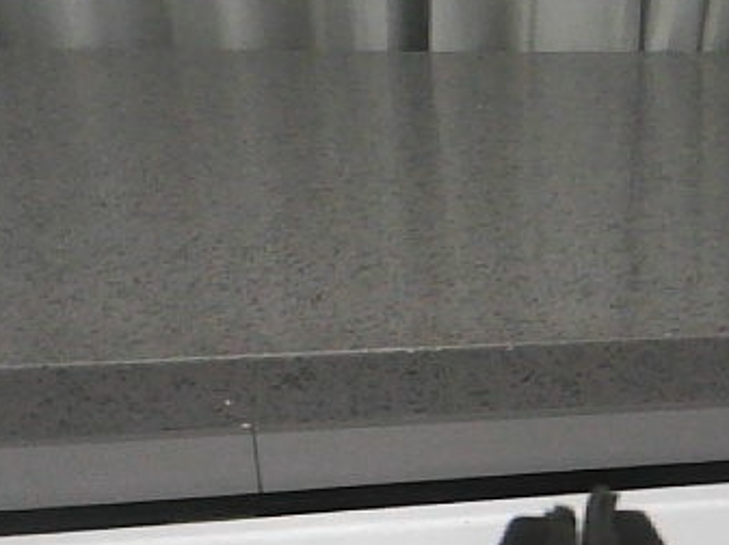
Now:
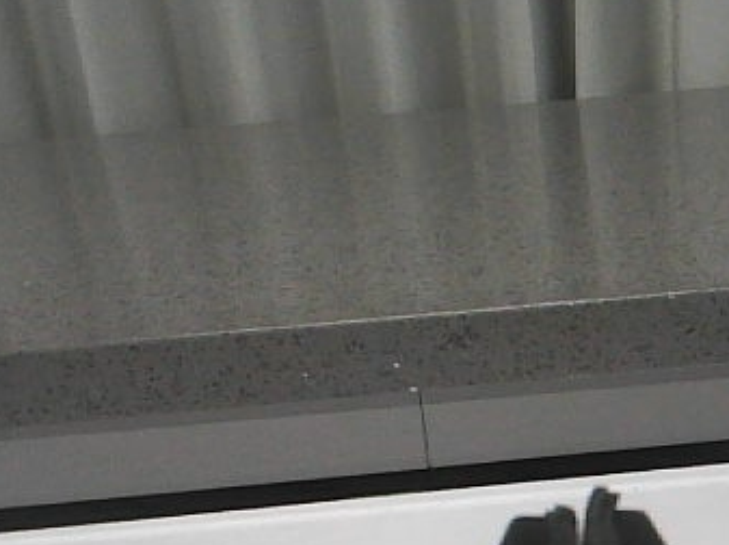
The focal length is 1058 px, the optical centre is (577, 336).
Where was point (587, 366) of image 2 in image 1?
[423, 408]
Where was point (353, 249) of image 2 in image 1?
[186, 254]
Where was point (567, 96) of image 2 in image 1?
[420, 46]
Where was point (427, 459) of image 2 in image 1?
[254, 485]
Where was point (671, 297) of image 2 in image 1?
[509, 348]
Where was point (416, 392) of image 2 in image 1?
[248, 427]
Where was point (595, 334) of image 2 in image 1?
[433, 379]
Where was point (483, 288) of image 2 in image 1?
[322, 322]
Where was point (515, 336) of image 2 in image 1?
[353, 378]
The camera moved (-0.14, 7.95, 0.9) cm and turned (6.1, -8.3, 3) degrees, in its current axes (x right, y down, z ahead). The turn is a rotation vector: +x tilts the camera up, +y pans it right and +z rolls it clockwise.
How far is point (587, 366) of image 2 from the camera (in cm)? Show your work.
In image 1: (423, 408)
Lens distortion: small
Without the rotation = (423, 408) rotated by (-6.1, 8.3, -3) degrees = (583, 525)
Shift in y = 525 - 366 = 159 px
Pixels from centre = 525 - 336 = 189 px
Depth = (focal length * move down - pixels from centre * move ahead) / shift = (1058 * 7.95 - 189 * 0.9) / 159 = (8411.1 - 170.1) / 159 = 8241 / 159 = 51.8 cm
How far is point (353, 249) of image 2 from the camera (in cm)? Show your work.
In image 1: (186, 254)
Lens distortion: small
Without the rotation = (186, 254) rotated by (-6.1, 8.3, -3) degrees = (352, 384)
Shift in y = 384 - 249 = 135 px
Pixels from centre = 384 - 336 = 48 px
Depth = (focal length * move down - pixels from centre * move ahead) / shift = (1058 * 7.95 - 48 * 0.9) / 135 = (8411.1 - 43.2) / 135 = 8367.9 / 135 = 62.0 cm
